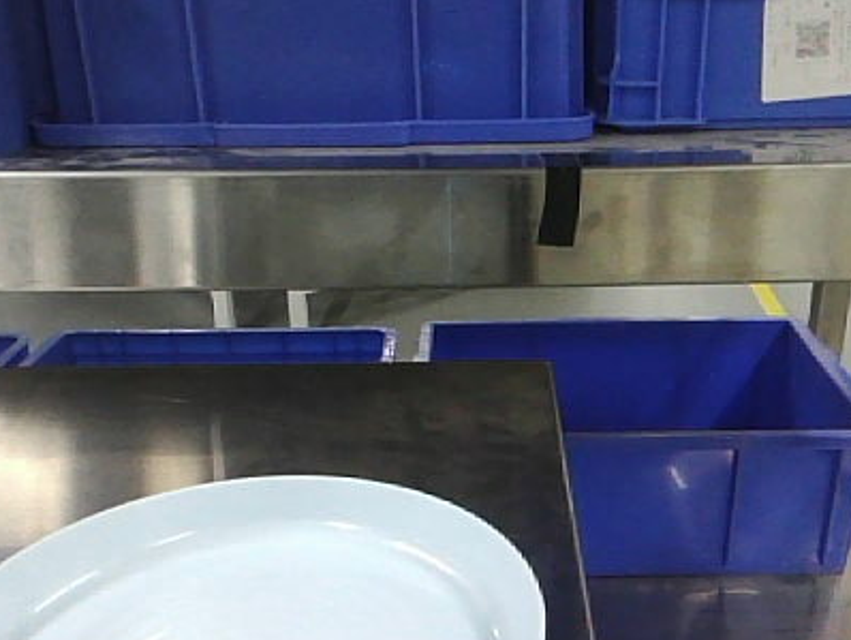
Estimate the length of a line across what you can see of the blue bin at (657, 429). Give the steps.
True span: about 29.2 cm
Edges: (656, 322), (659, 575)
Span in pixels = sqrt((659 - 656)^2 + (575 - 322)^2) = 253 px
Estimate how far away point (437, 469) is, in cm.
45.5
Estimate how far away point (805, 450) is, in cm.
109.3
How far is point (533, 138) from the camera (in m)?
0.652
